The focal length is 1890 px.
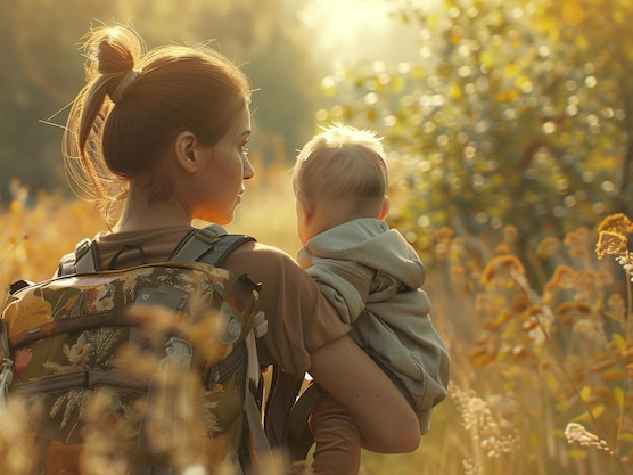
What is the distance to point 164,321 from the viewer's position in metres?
3.47

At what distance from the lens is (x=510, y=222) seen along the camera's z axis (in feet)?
40.7

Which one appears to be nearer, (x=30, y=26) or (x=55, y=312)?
(x=55, y=312)

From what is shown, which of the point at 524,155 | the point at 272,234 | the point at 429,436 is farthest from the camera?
the point at 272,234

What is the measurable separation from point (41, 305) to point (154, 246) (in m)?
0.32

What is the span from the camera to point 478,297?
23.8 ft

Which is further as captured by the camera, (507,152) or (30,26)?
(30,26)

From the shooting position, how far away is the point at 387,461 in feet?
27.3

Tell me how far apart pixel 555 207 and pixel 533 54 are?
102 cm

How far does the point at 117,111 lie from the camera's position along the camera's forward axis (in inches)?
165

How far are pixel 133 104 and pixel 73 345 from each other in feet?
2.20

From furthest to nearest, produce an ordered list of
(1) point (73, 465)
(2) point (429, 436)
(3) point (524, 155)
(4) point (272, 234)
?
(4) point (272, 234) → (3) point (524, 155) → (2) point (429, 436) → (1) point (73, 465)

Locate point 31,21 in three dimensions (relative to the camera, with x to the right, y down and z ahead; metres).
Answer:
(-8.37, -6.35, 55.41)

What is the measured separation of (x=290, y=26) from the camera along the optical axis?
2667 inches

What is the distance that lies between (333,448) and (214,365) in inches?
26.1

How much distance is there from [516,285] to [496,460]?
2.89ft

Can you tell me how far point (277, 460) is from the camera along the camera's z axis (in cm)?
402

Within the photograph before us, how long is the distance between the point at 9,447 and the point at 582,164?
8777 millimetres

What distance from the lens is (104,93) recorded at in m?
4.26

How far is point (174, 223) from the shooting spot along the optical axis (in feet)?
13.7

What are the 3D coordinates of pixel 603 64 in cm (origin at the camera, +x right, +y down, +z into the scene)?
(175, -105, 1149)

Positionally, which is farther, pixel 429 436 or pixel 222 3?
pixel 222 3

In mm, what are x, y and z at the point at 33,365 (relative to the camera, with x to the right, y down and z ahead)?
(-566, 255, 3778)
